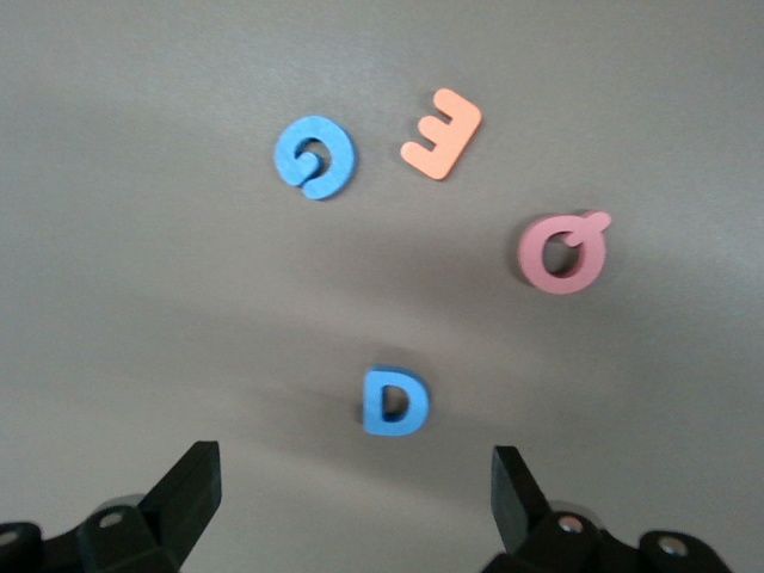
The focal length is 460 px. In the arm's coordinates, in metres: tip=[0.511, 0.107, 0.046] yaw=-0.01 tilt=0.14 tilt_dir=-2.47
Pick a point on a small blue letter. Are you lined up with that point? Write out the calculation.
Small blue letter: at (377, 423)
Going straight down, the gripper lands at: (373, 412)
Gap right in the image: about 0.001 m
Gap up in the image: about -0.005 m
Image right, in the arm's axes = (cos(yaw), sin(yaw)) = (cos(-0.01), sin(-0.01)) = (1.000, -0.010)
Image up, in the arm's axes = (-sin(yaw), cos(yaw)) = (0.010, 1.000)
Move = gap right * image right + gap up * image up = 0.001 * (1.000, -0.010) + (-0.005) * (0.010, 1.000) = (0.001, -0.005) m
New position = tip + move = (0.511, 0.107) + (0.001, -0.005) = (0.512, 0.102) m
Length of the move = sqrt(0.001^2 + (-0.005)^2) = 0.005 m
Lined up (within 0.02 m)? 0.005 < 0.02, so yes
